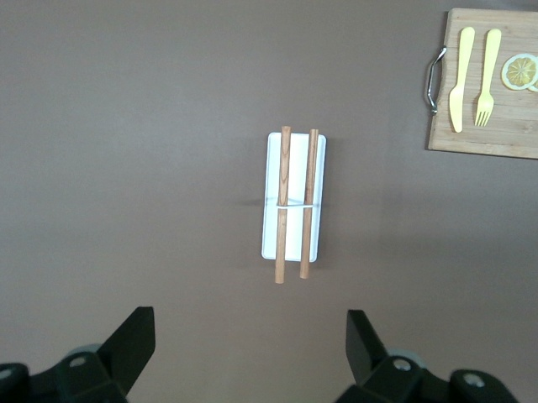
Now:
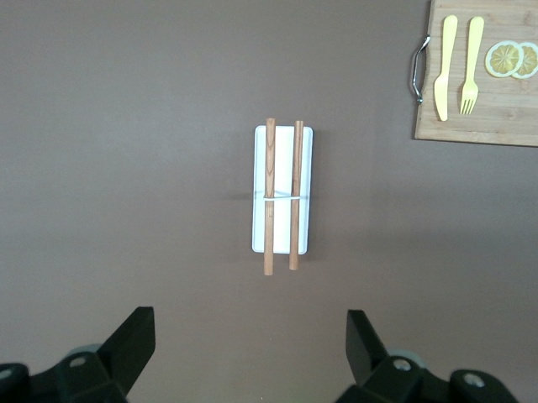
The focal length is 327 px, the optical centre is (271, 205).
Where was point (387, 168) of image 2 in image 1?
[399, 178]
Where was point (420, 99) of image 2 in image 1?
[435, 110]
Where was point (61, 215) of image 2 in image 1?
[72, 216]
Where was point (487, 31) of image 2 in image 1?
[505, 43]
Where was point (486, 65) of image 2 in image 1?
[502, 77]
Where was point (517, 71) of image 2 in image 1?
[533, 84]
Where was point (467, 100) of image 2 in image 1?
[483, 112]
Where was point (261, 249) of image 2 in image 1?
[272, 256]
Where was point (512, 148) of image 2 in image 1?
[526, 161]
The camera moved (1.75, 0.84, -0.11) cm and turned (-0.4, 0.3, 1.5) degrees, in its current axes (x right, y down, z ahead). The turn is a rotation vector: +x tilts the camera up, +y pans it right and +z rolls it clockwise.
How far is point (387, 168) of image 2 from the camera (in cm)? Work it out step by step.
Match in image 1: (399, 178)
Lens distortion: small
With the camera's turn undone = (399, 178) rotated by (0.4, -0.3, -1.5) degrees = (396, 172)
Parallax in x = 396 - 387 = 9 px, too small to triangulate
Estimated depth: about 60.6 cm
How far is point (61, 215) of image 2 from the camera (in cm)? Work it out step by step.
Match in image 1: (72, 216)
Lens distortion: small
With the camera's turn undone = (72, 216) rotated by (0.4, -0.3, -1.5) degrees = (70, 219)
Parallax in x = 70 - 61 = 9 px, too small to triangulate
Estimated depth: about 64.8 cm
